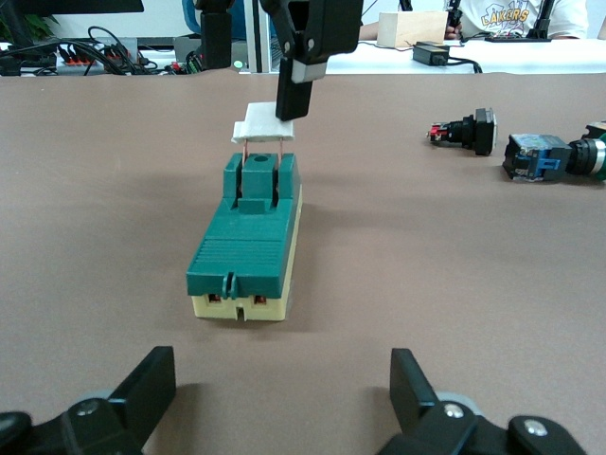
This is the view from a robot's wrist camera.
alignment move for the load switch @ <246, 245>? No need to be exact. -> Move the gripper 1 inch left and 2 inches up.
Is the load switch @ <246, 245> still farther away than 2 inches along the line the tool tip is pointing? Answer yes or no. -> No
